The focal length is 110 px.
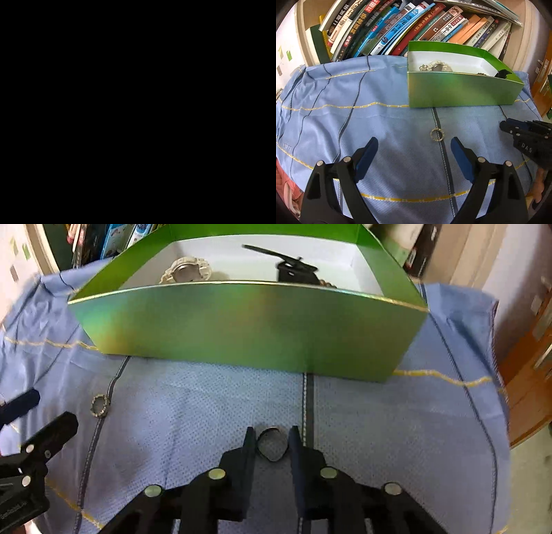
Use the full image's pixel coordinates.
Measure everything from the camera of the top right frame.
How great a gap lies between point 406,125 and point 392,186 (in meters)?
0.096

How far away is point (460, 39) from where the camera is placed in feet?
0.880

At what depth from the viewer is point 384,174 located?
116 mm

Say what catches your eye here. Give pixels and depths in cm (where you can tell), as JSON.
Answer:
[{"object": "small gold ring", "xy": [437, 135]}, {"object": "blue striped cloth", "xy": [345, 103], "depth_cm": 20.5}, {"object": "green box", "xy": [457, 89], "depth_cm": 15.9}, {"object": "handle", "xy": [537, 70]}]

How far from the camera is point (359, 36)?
0.231 m

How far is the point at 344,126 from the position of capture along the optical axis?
6.41 inches

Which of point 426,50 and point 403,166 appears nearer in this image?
point 403,166

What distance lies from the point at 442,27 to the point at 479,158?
0.337m

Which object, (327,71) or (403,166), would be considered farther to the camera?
(327,71)

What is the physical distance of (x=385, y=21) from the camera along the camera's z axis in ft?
0.700

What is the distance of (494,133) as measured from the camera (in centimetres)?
15.2

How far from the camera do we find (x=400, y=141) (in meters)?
0.149

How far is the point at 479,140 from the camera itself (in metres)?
0.146

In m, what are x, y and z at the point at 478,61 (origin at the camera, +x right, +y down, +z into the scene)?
(0.234, -0.176, 0.305)

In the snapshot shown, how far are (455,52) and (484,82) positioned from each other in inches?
8.02

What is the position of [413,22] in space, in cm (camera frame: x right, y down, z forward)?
(-0.2, -25.0, 22.8)

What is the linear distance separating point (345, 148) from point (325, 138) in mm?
55

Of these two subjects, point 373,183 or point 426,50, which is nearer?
point 373,183
